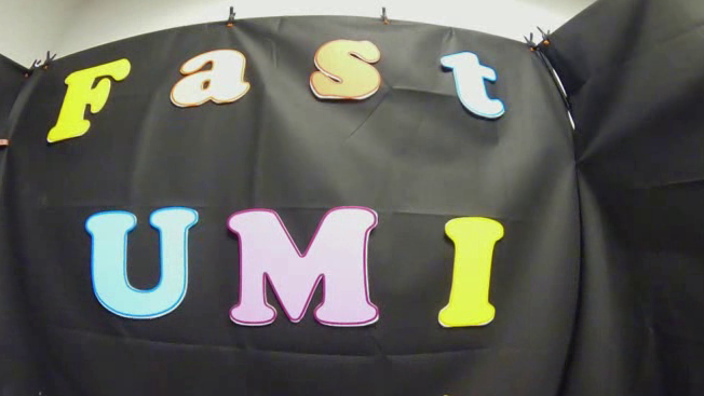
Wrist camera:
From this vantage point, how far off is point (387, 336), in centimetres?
75.0 centimetres
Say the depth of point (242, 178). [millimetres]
827 millimetres
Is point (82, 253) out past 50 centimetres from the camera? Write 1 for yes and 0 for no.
1
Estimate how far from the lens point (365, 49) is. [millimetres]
968 millimetres
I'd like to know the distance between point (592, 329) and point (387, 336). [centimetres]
57.1 centimetres
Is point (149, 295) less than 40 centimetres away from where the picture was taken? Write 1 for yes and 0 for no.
0
